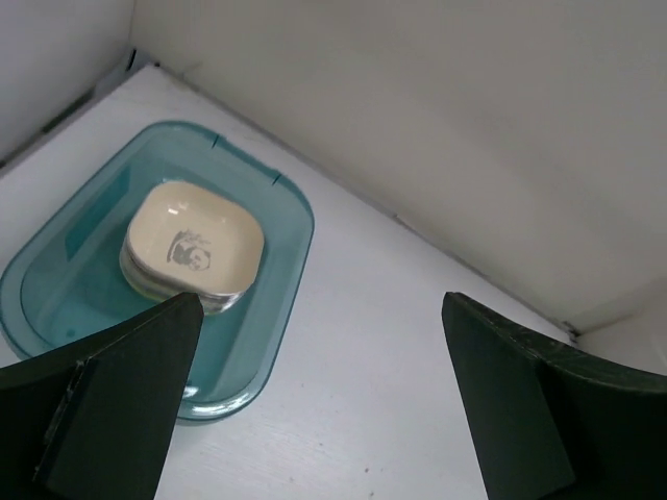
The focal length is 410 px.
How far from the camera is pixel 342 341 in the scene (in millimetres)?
586

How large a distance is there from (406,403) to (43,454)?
574 mm

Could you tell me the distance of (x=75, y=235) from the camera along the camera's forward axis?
0.423 meters

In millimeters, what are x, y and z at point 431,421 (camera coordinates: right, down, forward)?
(142, 246, 602)

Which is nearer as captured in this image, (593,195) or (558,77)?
(558,77)

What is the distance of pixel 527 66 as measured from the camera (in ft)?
2.026

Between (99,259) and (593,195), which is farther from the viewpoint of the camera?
(593,195)

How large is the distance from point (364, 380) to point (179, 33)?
2.077 feet

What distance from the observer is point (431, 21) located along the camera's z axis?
597 mm

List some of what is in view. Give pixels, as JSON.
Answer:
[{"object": "bin", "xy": [277, 277]}]

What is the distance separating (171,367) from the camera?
0.124 meters

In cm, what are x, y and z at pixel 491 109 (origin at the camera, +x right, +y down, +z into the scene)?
(25.9, -24.4, 67.7)

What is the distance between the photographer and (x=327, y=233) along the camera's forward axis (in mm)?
687

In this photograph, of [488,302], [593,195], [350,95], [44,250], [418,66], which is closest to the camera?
[44,250]

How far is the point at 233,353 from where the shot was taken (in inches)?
18.93

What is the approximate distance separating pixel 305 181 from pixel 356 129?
0.137 meters

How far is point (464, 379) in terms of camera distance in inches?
5.06

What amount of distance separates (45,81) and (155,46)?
22.1 centimetres
